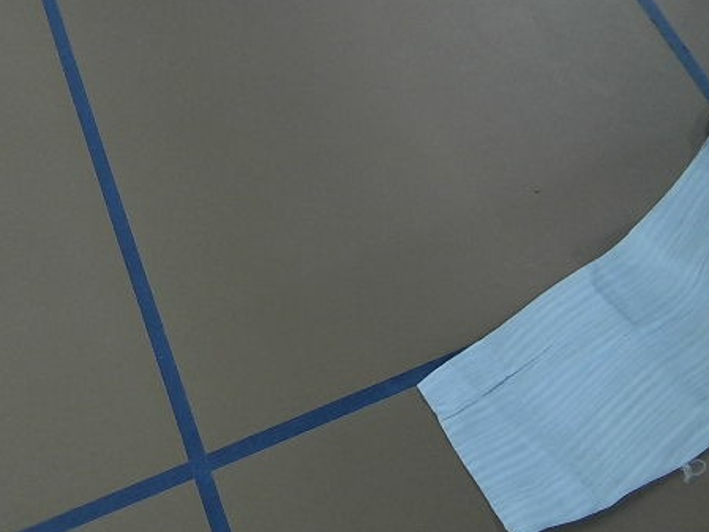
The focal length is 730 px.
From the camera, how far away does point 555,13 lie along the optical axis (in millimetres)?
533

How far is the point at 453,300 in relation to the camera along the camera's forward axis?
459 mm

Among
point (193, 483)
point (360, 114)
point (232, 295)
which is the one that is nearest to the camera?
point (193, 483)

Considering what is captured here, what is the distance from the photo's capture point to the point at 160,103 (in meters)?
0.507

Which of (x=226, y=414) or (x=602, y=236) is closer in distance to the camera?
(x=226, y=414)

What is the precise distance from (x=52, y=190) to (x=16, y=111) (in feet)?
0.232

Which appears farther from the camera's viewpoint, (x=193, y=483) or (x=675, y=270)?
(x=675, y=270)

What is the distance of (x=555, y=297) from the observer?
459mm

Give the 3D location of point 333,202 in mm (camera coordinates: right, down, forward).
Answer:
(-14, -42, 481)

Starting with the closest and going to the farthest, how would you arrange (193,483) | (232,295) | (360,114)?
(193,483), (232,295), (360,114)

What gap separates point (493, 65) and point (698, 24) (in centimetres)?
15.2

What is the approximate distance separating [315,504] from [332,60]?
29.8cm

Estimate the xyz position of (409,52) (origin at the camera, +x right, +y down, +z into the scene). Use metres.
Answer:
(0.039, -0.152, 0.521)

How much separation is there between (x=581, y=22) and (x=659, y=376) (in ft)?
0.840

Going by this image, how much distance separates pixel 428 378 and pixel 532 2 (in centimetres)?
28.9

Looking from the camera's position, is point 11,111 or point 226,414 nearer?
point 226,414

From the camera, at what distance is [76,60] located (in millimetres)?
519

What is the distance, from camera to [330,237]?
473 millimetres

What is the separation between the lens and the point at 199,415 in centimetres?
43.3

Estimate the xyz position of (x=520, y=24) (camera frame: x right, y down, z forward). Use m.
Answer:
(0.119, -0.174, 0.529)

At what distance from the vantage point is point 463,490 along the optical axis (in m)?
0.421

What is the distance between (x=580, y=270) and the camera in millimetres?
464

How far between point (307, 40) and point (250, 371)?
9.56 inches
